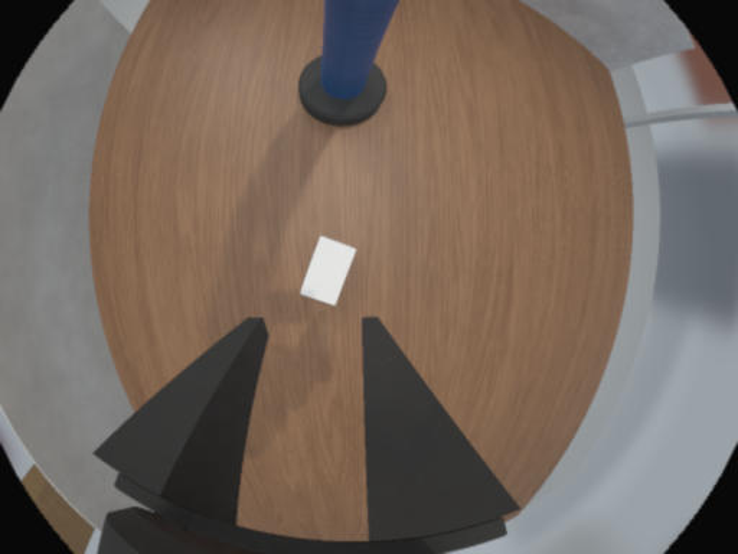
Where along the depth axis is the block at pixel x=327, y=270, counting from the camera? 21.2 cm
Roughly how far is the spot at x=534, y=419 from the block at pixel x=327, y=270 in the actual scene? 51.2 cm
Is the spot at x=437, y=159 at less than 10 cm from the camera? No
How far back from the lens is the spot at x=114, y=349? 20.9 cm
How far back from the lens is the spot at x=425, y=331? 28.4 cm
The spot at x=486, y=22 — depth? 21.5 cm
